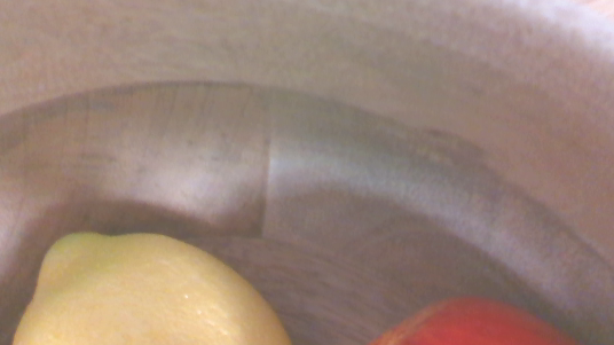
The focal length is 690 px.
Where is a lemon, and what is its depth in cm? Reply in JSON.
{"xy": [149, 314], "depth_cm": 16.4}
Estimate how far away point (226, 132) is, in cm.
17.6
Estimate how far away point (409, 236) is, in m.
0.179
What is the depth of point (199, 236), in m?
0.198
